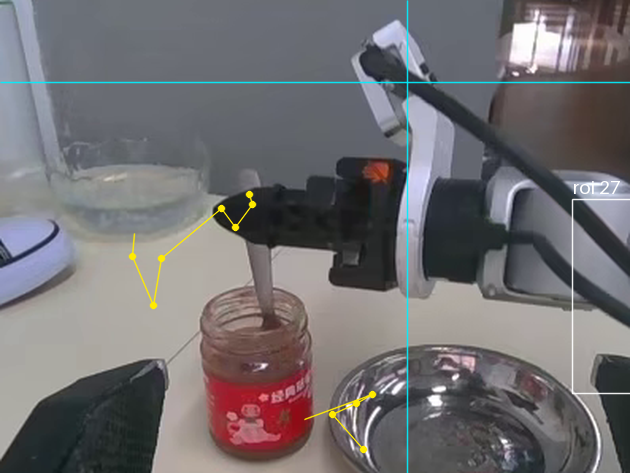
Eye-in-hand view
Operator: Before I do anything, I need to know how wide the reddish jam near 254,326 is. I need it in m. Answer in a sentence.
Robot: The reddish jam near 254,326 is approximately 0.053 m in width.
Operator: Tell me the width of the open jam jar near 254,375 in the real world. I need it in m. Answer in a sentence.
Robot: The width across the open jam jar near 254,375 works out to 0.053 m.
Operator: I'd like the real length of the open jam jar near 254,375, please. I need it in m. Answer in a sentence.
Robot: The estimated length of the open jam jar near 254,375 is 0.090 m.
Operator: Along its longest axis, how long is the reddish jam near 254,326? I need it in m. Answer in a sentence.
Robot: The physical length of the reddish jam near 254,326 comes to roughly 0.090 m.
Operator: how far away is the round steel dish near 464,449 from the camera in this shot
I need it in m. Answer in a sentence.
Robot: In this image, the depth of the round steel dish near 464,449 is roughly 0.344 m.
